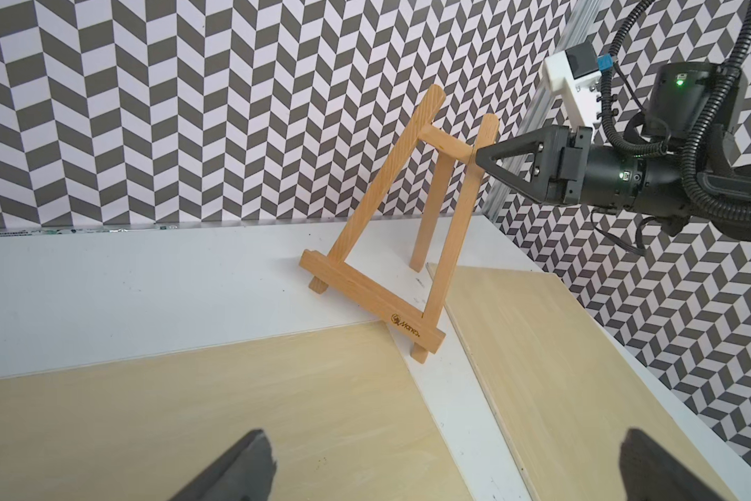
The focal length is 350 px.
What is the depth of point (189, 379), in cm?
31.8
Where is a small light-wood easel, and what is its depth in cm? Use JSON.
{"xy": [416, 322], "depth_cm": 40.4}
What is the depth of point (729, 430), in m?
0.593
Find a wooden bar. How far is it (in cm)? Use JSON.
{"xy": [343, 278], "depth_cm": 42.7}
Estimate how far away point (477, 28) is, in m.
0.591
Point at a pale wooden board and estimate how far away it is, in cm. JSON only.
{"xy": [69, 449], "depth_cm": 25.2}
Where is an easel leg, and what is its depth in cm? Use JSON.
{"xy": [434, 96], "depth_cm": 39.2}
